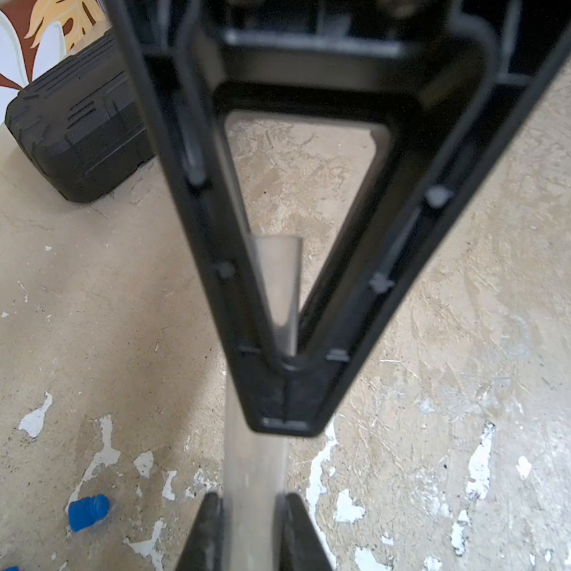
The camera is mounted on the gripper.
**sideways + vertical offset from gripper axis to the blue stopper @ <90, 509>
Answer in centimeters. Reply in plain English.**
The sideways and vertical offset from the gripper's axis to the blue stopper @ <90, 509> is 9.6 centimeters to the left and 11.8 centimeters down.

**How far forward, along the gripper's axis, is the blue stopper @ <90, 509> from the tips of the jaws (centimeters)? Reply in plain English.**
The approach-axis offset between the TCP and the blue stopper @ <90, 509> is 8.8 centimeters.

